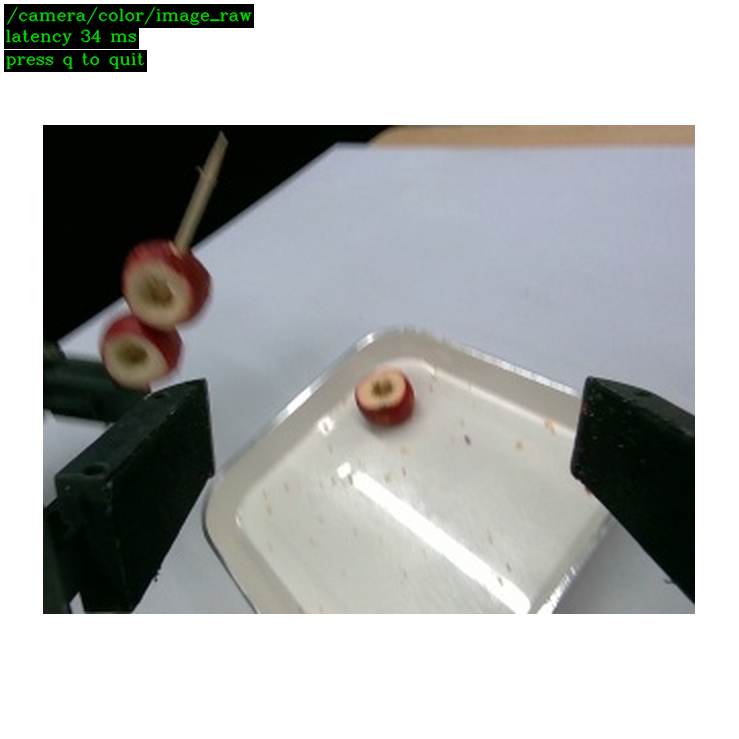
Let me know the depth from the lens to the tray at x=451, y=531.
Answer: 180 mm.
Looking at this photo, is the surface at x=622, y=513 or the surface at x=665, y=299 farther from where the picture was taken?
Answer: The surface at x=665, y=299.
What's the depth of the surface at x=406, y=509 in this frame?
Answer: 193 mm.
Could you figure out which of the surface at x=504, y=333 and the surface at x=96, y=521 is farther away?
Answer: The surface at x=504, y=333.
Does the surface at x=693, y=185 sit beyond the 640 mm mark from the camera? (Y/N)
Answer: N.
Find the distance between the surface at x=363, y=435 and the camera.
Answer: 229 mm.
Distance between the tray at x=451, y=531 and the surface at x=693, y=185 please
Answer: 268 mm.
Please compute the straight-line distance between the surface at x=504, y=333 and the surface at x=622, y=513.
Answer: 174 mm.
